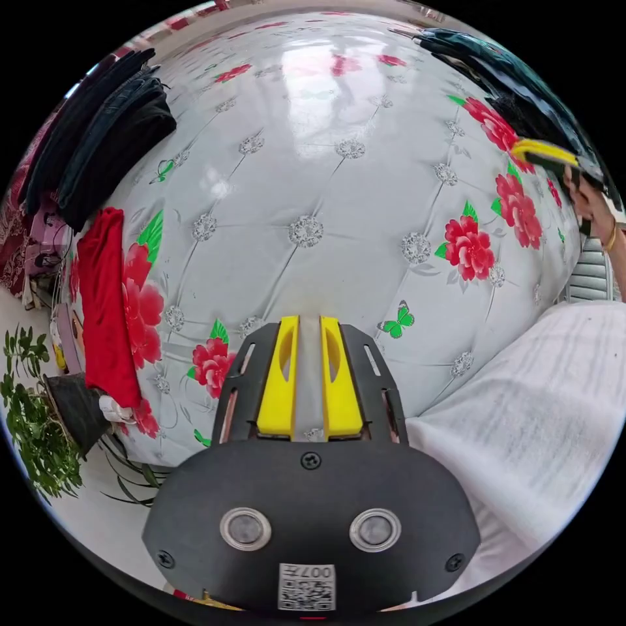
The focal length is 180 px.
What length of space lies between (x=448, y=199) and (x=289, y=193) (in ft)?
0.634

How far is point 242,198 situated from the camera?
17.6 cm

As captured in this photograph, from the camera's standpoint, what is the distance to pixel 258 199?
176 mm

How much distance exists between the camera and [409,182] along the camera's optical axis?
162 mm

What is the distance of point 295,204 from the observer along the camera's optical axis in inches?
6.89

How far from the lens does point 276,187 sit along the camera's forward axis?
17.3cm

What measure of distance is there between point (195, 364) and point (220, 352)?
0.161 ft

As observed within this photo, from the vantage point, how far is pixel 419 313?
180 mm

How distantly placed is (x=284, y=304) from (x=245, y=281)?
5.1 cm

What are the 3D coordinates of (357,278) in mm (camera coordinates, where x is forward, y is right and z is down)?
(182, 43, -41)

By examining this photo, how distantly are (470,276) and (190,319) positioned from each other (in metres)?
0.350

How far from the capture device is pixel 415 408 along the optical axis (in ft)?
0.627

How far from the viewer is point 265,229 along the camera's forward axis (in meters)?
0.180

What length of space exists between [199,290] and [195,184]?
14.7 centimetres

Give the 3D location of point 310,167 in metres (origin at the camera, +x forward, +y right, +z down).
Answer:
(0.167, -0.006, -0.171)

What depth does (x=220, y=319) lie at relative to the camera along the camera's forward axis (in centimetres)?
19.9

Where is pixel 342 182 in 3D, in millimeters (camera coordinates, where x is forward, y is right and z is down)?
(168, 30, -149)

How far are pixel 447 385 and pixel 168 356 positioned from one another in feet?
1.251
